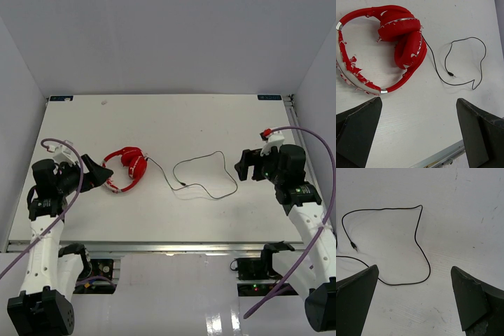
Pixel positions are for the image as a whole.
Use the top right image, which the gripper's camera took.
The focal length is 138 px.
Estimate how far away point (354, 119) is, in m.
0.095
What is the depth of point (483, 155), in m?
0.083
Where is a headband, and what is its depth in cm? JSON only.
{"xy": [347, 68], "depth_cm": 23.3}
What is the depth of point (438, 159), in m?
0.386
